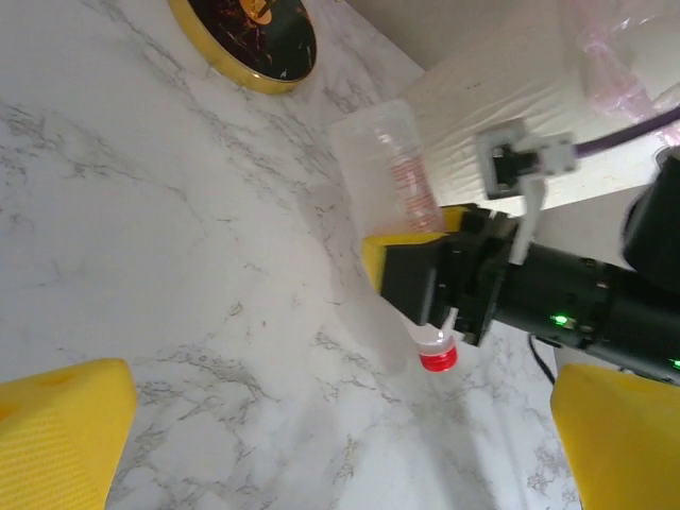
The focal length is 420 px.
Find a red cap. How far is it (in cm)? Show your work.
Position in the image: (440, 361)
Edges: (423, 365), (456, 356)
Span in the image = √((456 - 423)² + (365 - 356)²) = 34 px
Physical span ≈ 2.8 cm
Depth = focal length · physical span / span in the image = 420 · 2.8 / 34 = 34.6 cm
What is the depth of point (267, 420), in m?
0.310
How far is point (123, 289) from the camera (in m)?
0.263
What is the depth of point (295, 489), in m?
0.312
